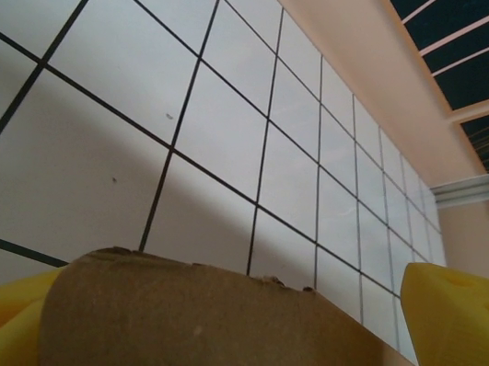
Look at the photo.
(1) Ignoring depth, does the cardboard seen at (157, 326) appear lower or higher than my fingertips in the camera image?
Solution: lower
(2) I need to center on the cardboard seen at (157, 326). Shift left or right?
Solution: left
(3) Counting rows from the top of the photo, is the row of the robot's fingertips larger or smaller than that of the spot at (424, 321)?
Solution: smaller
